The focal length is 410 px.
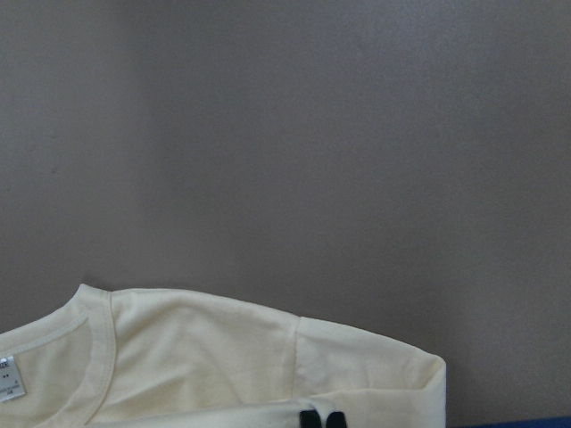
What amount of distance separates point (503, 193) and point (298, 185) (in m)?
0.102

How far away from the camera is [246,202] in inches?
9.02

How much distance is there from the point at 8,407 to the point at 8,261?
9.6cm

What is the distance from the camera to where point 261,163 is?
0.744 feet

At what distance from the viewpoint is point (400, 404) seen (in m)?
0.200

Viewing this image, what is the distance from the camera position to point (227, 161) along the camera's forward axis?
0.231 metres

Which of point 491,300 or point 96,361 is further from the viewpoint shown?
point 96,361

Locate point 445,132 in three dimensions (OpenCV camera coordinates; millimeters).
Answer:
(79, -40, 205)

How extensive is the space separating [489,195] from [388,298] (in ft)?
0.233

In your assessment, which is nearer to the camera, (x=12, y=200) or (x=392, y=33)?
(x=392, y=33)

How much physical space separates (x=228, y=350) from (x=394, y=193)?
0.126 meters

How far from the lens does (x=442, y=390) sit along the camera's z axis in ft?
0.653

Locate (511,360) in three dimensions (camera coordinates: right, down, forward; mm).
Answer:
(110, 73, 202)

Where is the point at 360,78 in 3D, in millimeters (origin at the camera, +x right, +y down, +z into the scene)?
(38, -69, 214)

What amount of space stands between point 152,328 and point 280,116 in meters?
0.144

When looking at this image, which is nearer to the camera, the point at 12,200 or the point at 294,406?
the point at 294,406

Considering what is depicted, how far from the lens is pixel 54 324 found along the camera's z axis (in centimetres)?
25.9

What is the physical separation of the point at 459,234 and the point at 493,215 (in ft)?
0.060

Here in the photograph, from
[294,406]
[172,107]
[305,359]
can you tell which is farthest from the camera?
[172,107]

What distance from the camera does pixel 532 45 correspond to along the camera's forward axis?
196 millimetres

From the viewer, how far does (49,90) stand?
257mm

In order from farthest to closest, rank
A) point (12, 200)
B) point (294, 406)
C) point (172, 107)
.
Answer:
point (12, 200)
point (172, 107)
point (294, 406)

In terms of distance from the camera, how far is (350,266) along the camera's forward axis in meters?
0.217
